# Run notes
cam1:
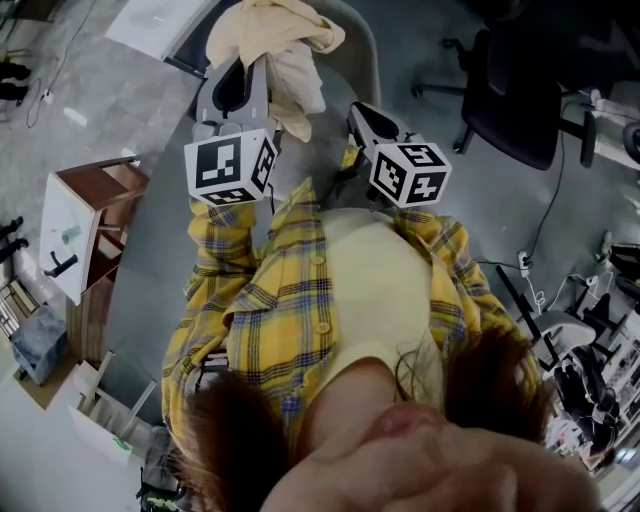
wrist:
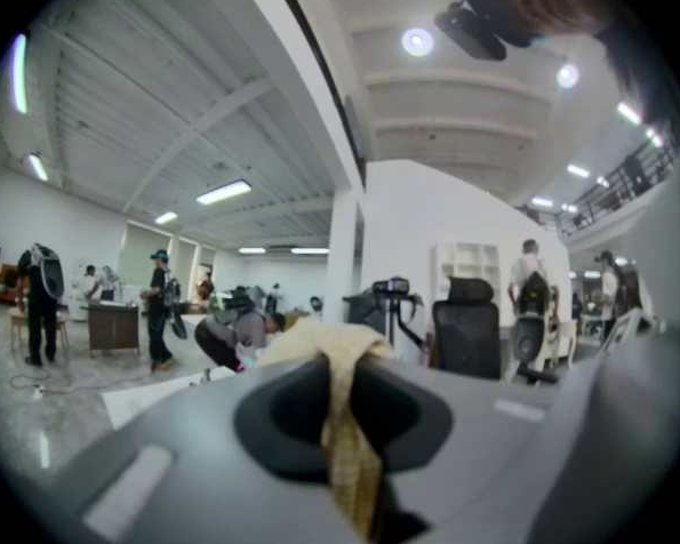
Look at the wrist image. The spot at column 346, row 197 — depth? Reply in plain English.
I'd estimate 2.11 m.

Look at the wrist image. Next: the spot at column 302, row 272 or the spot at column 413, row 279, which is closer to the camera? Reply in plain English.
The spot at column 413, row 279 is nearer the lens.

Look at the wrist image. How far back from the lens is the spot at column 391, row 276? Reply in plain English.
It's roughly 2.65 m from the lens.

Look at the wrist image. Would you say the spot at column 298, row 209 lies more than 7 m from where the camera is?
No

